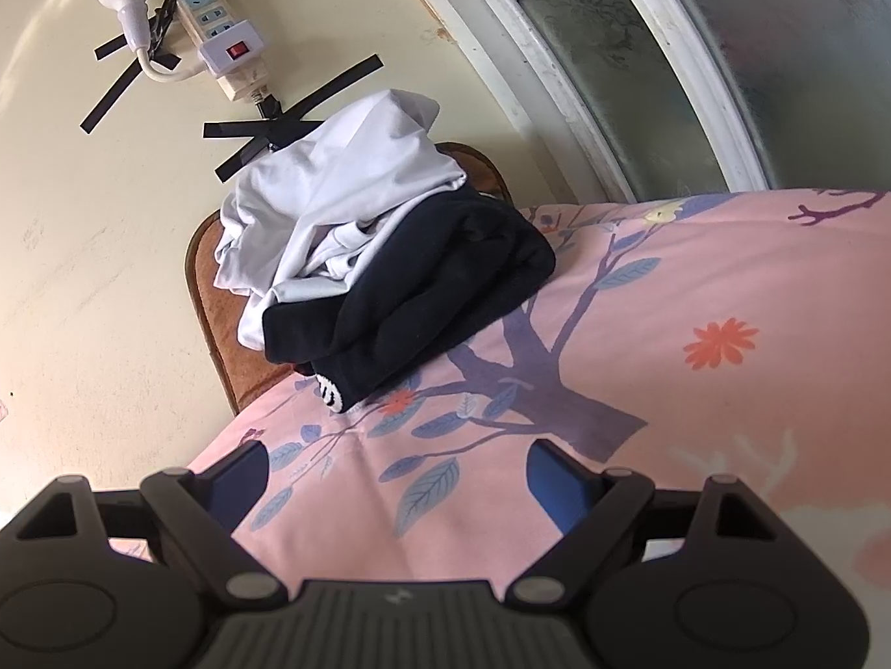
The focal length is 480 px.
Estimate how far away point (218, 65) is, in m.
0.42
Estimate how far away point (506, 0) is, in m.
0.46
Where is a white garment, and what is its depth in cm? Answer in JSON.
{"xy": [307, 215], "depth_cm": 33.4}
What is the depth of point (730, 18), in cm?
24.2
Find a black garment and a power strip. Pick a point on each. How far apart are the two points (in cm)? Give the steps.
Black garment: at (462, 259), depth ~ 29.2 cm
Power strip: at (228, 45), depth ~ 41.8 cm
Difference across the image ~ 32.9 cm
Depth difference = 41.8 - 29.2 = 12.6 cm
Straight-line distance = sqrt(difference across the image**2 + depth difference**2) = sqrt(32.9**2 + 12.6**2) = 35.2 cm
